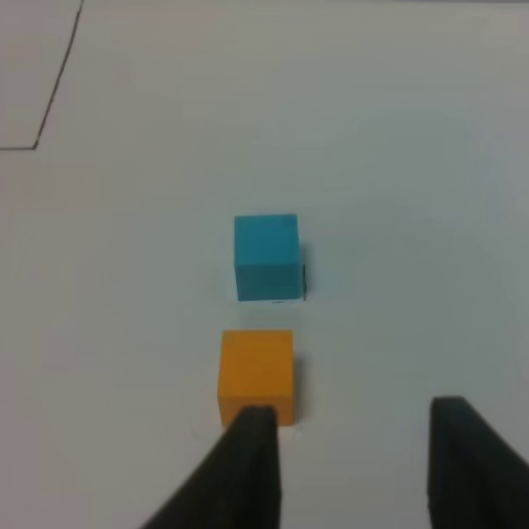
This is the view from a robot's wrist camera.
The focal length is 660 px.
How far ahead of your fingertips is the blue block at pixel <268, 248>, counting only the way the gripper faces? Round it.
28 centimeters

